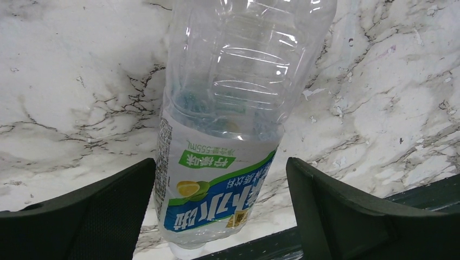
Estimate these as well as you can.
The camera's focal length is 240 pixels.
<question>fingers to the green label near (195,161) how far
No need to be exact.</question>
<answer>4 cm.</answer>
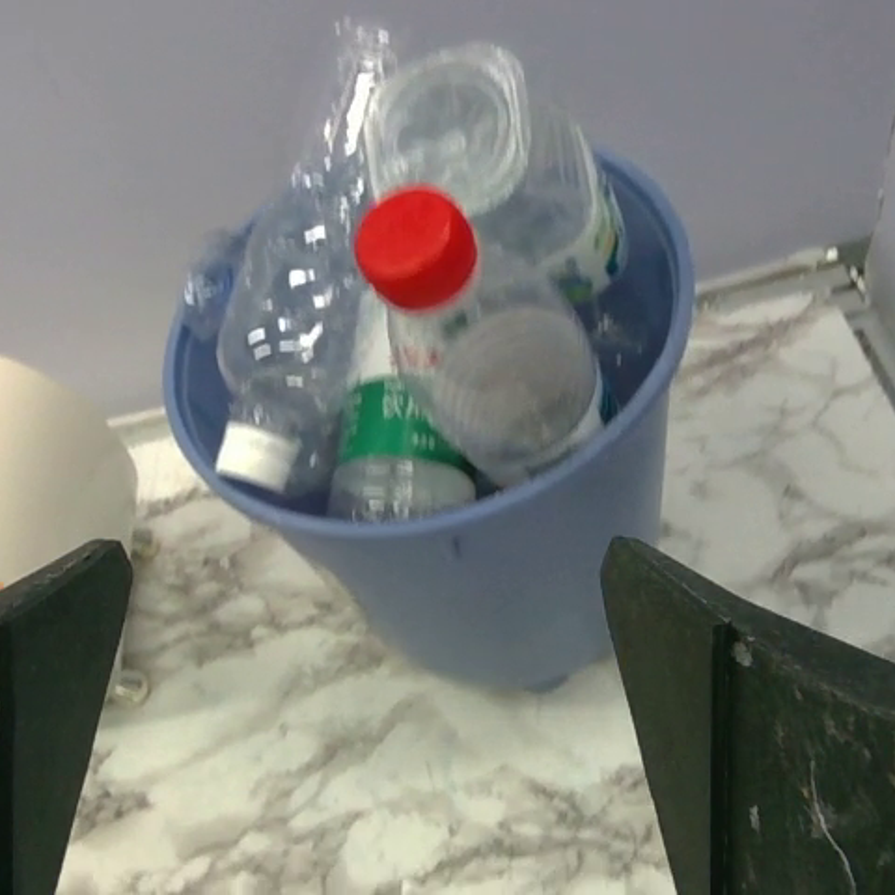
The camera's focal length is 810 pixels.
<question>fingers to the green label near (388,429) how far
No need to be exact.</question>
<answer>19 cm.</answer>
